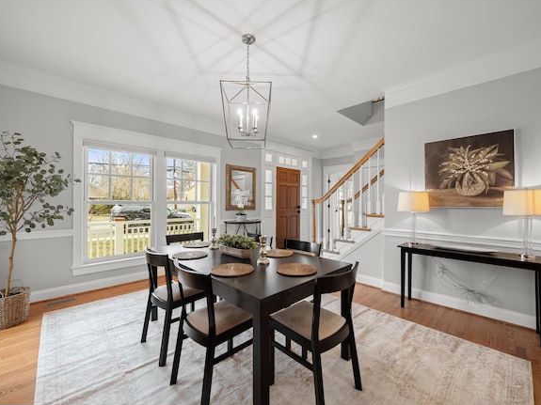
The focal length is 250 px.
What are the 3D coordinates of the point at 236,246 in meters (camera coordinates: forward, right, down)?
(2.23, -0.30, 0.40)

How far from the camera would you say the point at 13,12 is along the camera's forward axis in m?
2.14

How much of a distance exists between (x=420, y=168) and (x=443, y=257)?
1140mm

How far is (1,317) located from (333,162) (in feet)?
22.0

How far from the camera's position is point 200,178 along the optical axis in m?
4.76

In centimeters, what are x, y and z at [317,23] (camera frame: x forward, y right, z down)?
(214, 41, -154)

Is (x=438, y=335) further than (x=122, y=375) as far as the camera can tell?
Yes

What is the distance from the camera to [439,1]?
187 centimetres

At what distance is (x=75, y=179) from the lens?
10.9 feet

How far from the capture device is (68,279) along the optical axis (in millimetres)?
3321

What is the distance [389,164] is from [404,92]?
954 millimetres

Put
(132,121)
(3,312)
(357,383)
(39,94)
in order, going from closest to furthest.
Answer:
(357,383) → (3,312) → (39,94) → (132,121)

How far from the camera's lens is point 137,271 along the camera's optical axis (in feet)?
12.8

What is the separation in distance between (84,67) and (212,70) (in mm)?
1467

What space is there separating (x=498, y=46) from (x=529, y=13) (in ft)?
1.49

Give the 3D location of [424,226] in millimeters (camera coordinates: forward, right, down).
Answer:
(3084, 1971, 314)

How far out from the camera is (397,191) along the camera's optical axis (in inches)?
130

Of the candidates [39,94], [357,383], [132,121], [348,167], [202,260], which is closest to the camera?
[357,383]

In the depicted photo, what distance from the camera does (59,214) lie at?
3279 millimetres

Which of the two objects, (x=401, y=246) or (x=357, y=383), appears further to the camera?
(x=401, y=246)

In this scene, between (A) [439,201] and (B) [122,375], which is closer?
(B) [122,375]

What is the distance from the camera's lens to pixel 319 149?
23.1ft

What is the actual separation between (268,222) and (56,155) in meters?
3.89
